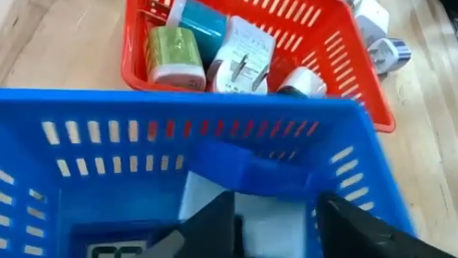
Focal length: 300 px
To center the gripper on the blue basket at (x=7, y=128), go left or right?
Answer:
Left
How far does the camera sit from the blue basket at (x=7, y=128)? (Unit: meters)
Answer:
0.096 meters
